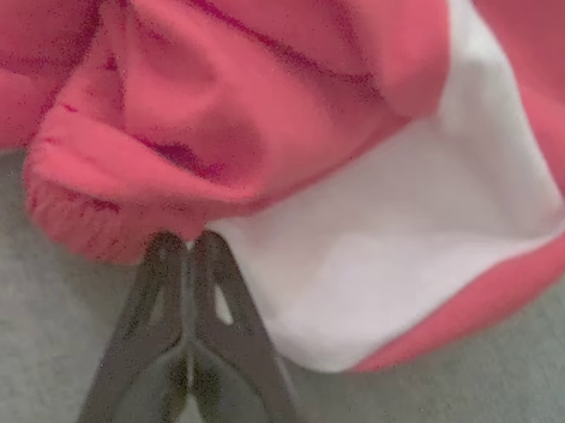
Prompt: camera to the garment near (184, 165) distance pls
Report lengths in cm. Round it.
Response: 9 cm

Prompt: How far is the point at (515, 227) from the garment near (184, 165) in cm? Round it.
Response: 6 cm

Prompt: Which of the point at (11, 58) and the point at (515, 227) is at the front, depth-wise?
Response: the point at (11, 58)

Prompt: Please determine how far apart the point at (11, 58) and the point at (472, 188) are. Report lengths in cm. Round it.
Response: 9 cm

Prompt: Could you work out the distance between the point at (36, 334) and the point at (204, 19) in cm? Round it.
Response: 6 cm

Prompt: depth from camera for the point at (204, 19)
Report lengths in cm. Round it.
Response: 9 cm

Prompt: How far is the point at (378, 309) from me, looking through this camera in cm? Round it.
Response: 11 cm

